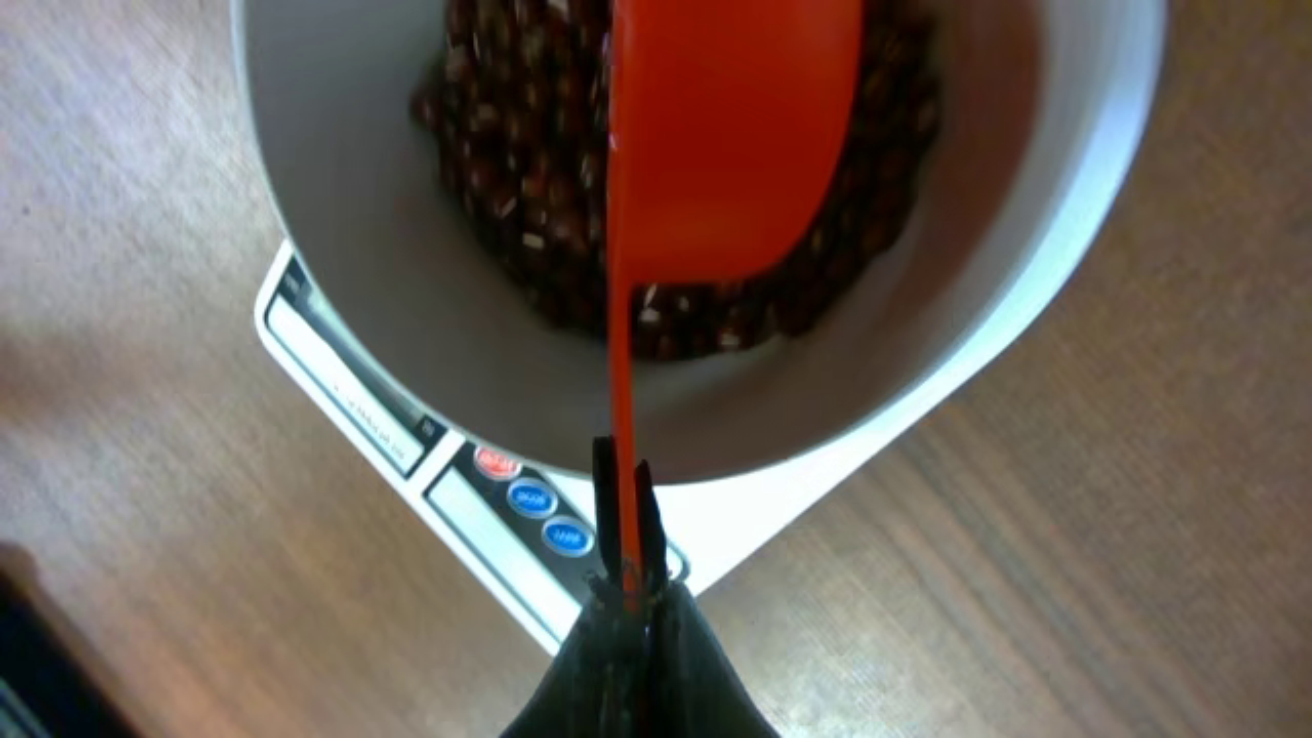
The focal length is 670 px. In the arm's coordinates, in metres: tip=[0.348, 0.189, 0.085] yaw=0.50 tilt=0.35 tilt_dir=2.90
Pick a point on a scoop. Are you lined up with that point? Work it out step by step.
Scoop: pixel (730, 68)
Where the gripper would land: (740, 431)
Gap right in the image ≈ 0.005 m
Gap up in the image ≈ 0.078 m
Image right, in the arm's axes = (cos(yaw), sin(yaw)) = (cos(0.50), sin(0.50)) = (0.878, 0.479)
Image up, in the arm's axes = (-sin(yaw), cos(yaw)) = (-0.479, 0.878)
Move = gap right × image right + gap up × image up = 0.005 × (0.878, 0.479) + 0.078 × (-0.479, 0.878) = (-0.033, 0.071) m
New position = tip + move = (0.348, 0.189) + (-0.033, 0.071) = (0.315, 0.260) m
Length of the move = √((-0.033)² + 0.071²) = 0.078 m
Lined up (within 0.02 m)? 0.078 ≥ 0.02, so no
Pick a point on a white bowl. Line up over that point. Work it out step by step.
White bowl: pixel (741, 429)
Where the gripper would land: (740, 431)
Gap right in the image ≈ 0.008 m
Gap up in the image ≈ 0.019 m
Image right, in the arm's axes = (cos(yaw), sin(yaw)) = (cos(0.50), sin(0.50)) = (0.878, 0.479)
Image up, in the arm's axes = (-sin(yaw), cos(yaw)) = (-0.479, 0.878)
Move = gap right × image right + gap up × image up = 0.008 × (0.878, 0.479) + 0.019 × (-0.479, 0.878) = (-0.002, 0.021) m
New position = tip + move = (0.348, 0.189) + (-0.002, 0.021) = (0.346, 0.210) m
Length of the move = √((-0.002)² + 0.021²) = 0.021 m
Lined up already (within 0.02 m)? 0.021 ≥ 0.02, so no
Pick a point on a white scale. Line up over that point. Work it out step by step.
White scale: pixel (507, 511)
Where the gripper would land: (740, 431)
Gap right in the image ≈ -0.064 m
Gap up in the image ≈ -0.025 m
Image right, in the arm's axes = (cos(yaw), sin(yaw)) = (cos(0.50), sin(0.50)) = (0.878, 0.479)
Image up, in the arm's axes = (-sin(yaw), cos(yaw)) = (-0.479, 0.878)
Move = gap right × image right + gap up × image up = -0.064 × (0.878, 0.479) + (-0.025) × (-0.479, 0.878) = (-0.044, -0.053) m
New position = tip + move = (0.348, 0.189) + (-0.044, -0.053) = (0.304, 0.136) m
Length of the move = √((-0.044)² + (-0.053)²) = 0.069 m
Lined up already (within 0.02 m)? 0.069 ≥ 0.02, so no
